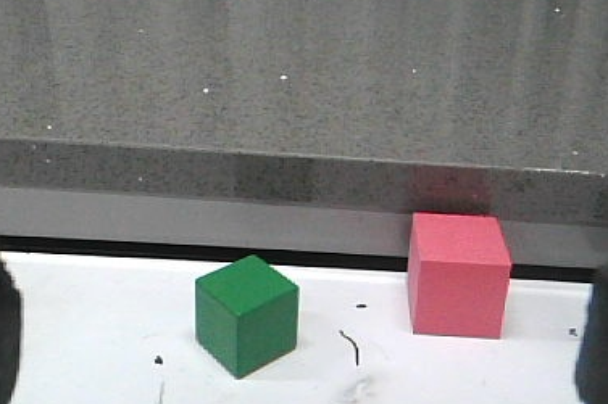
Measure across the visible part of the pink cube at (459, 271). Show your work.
Actual size ~ 8.0 cm
Edge pixels: (456, 335), (462, 216)
Apparent size = sqrt((462 - 456)**2 + (335 - 216)**2) = 119 px
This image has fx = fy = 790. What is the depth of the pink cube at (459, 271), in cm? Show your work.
Distance from the camera = focal length * actual size / apparent size = 790 * 8.0 / 119 = 53.1 cm
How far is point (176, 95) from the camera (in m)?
0.65
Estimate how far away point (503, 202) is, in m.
0.57
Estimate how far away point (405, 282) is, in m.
0.59
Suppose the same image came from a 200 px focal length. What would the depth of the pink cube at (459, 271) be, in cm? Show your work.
Distance from the camera = focal length * actual size / apparent size = 200 * 8.0 / 119 = 13.4 cm
